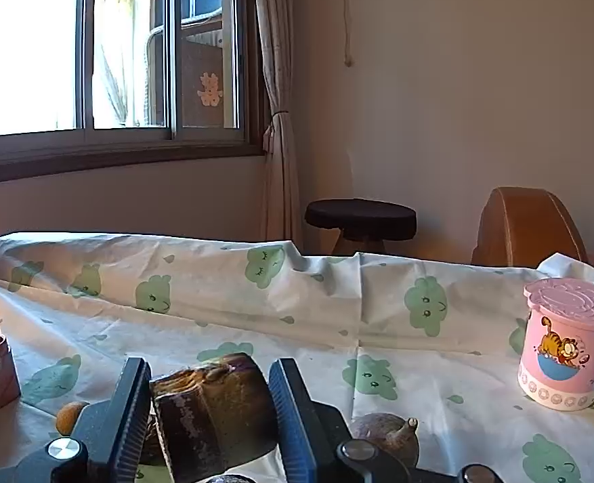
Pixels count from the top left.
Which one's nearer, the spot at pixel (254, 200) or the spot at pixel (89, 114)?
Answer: spot at pixel (89, 114)
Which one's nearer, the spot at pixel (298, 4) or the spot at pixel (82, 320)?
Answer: spot at pixel (82, 320)
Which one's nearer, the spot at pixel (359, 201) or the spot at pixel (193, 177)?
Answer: spot at pixel (193, 177)
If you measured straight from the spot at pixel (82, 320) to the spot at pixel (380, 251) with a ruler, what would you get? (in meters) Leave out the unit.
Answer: 1.93
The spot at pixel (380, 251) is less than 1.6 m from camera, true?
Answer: no
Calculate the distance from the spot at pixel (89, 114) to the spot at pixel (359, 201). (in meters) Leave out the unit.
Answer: 1.50
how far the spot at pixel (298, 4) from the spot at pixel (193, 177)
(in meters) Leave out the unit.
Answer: 1.49
